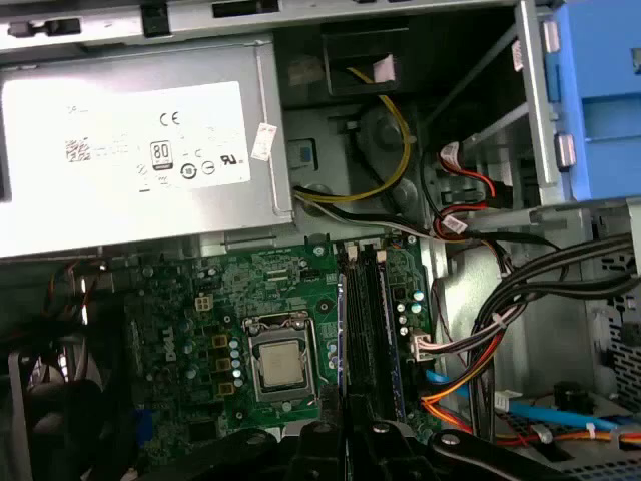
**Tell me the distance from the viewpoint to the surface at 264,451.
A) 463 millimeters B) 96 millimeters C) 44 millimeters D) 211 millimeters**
B

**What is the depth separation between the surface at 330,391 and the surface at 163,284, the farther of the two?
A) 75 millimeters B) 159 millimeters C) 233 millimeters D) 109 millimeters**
B

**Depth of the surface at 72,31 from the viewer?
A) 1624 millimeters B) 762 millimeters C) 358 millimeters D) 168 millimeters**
D

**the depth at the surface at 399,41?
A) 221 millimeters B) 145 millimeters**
A

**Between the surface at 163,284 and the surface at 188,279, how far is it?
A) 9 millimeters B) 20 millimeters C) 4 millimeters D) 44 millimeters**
B

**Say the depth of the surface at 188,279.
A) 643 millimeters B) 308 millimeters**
B

